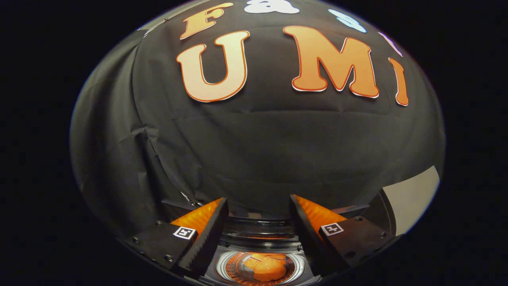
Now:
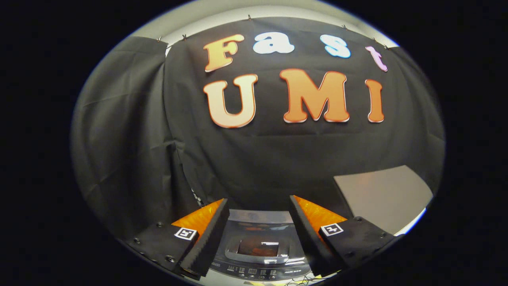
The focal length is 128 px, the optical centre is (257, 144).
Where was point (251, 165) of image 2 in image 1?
[244, 154]
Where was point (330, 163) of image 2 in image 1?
[352, 151]
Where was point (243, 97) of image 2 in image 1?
[227, 59]
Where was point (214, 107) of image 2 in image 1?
[189, 77]
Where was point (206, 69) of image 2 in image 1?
[181, 37]
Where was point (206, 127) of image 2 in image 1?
[182, 105]
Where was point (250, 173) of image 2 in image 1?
[244, 165]
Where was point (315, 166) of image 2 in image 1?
[334, 156]
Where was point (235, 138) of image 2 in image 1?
[220, 117]
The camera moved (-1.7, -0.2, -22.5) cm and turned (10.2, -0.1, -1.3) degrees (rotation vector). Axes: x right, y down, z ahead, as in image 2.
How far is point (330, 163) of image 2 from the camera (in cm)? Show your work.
Same point in image 1: (352, 151)
Lens distortion: too large to triangulate
Depth ≈ 62.6 cm
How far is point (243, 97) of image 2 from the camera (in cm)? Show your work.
Same point in image 1: (227, 59)
Lens distortion: too large to triangulate
Depth ≈ 62.7 cm
